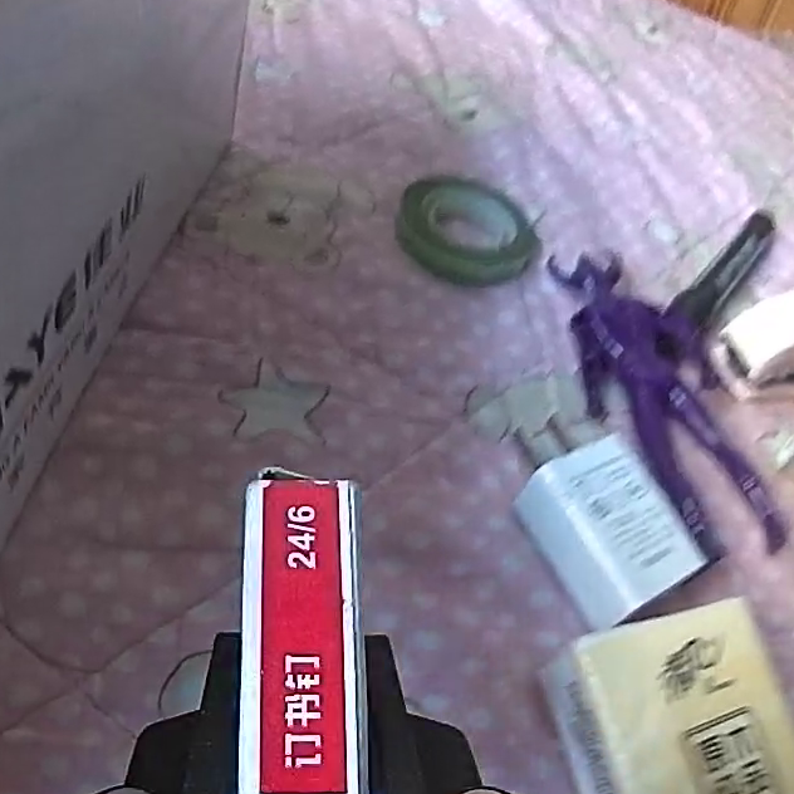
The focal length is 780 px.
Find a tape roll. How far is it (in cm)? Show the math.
Position in the image: (467, 234)
Edges: (400, 200), (529, 264)
Span in the image = sqrt((529 - 400)**2 + (264 - 200)**2) = 144 px
Physical span ~ 4.8 cm
Distance = focal length * physical span / span in the image = 780 * 4.8 / 144 = 26.0 cm
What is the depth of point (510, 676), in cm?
16.7
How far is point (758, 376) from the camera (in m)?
0.221
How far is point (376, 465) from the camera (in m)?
0.196
